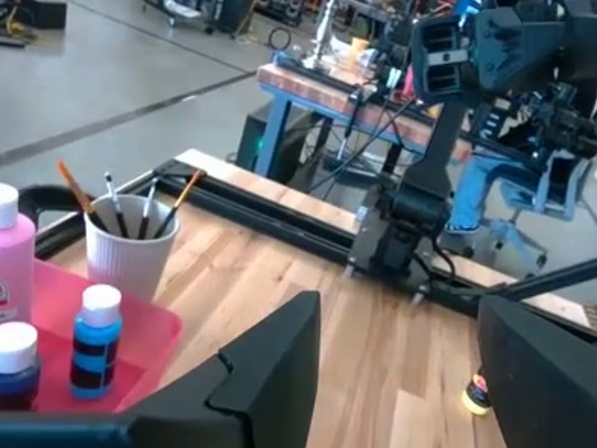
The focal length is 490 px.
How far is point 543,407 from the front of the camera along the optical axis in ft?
0.235

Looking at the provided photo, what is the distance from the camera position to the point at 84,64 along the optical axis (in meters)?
3.839

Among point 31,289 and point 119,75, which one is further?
point 119,75

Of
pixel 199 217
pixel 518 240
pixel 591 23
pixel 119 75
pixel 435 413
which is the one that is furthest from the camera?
pixel 119 75

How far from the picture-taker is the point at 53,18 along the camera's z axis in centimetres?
432.2

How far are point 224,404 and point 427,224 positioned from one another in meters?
0.634

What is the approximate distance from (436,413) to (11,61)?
3793 millimetres

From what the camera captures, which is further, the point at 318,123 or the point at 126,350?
the point at 318,123

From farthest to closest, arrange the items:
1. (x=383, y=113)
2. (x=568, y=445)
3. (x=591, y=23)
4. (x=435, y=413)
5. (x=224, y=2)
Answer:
1. (x=224, y=2)
2. (x=383, y=113)
3. (x=435, y=413)
4. (x=591, y=23)
5. (x=568, y=445)

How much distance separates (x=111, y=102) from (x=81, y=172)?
41.90 inches

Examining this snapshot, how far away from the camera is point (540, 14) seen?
0.378m

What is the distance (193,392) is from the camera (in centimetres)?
6.5

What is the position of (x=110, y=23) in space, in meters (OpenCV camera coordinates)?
(-1.816, -1.955, 5.071)

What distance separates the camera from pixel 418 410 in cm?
50.9

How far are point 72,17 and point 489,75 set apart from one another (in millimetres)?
5271

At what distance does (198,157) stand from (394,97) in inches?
43.65

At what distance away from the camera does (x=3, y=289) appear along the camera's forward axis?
1.233 feet

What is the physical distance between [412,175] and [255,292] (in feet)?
0.855

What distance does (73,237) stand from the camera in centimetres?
60.2

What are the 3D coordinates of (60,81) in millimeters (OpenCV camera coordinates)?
(-1550, -936, 3439)

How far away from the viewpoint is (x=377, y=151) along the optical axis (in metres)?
3.086

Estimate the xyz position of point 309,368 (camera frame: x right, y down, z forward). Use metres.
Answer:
(0.002, 0.027, 0.090)

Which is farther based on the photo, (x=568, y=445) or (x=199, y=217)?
(x=199, y=217)
